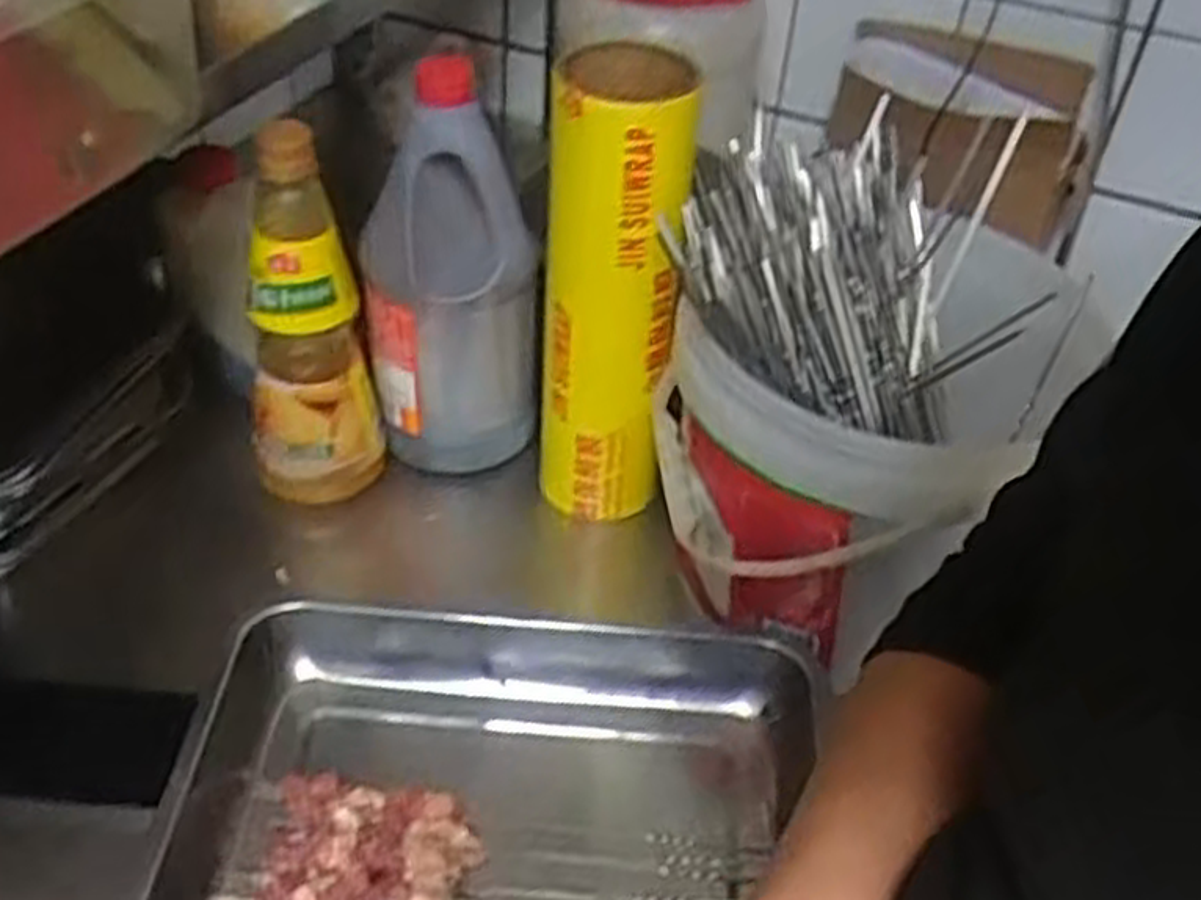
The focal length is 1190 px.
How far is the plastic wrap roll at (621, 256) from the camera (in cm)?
77.5
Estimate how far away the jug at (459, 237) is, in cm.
81.5
